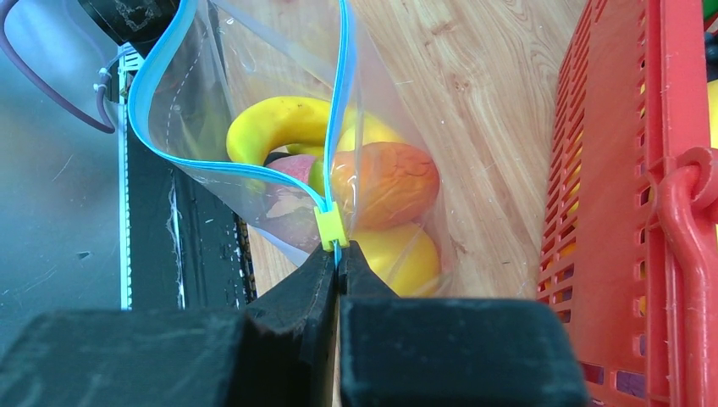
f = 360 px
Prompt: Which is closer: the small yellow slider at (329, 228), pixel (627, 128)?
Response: The small yellow slider at (329, 228)

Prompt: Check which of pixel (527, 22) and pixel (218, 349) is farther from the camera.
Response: Pixel (527, 22)

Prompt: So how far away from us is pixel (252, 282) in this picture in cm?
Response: 36.6 cm

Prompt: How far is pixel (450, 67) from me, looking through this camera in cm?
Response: 43.5 cm

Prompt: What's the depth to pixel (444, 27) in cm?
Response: 45.9 cm

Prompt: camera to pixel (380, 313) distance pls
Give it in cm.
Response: 3.4 cm

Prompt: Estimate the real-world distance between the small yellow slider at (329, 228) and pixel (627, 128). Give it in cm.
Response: 17.4 cm

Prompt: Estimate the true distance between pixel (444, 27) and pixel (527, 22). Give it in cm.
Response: 10.3 cm

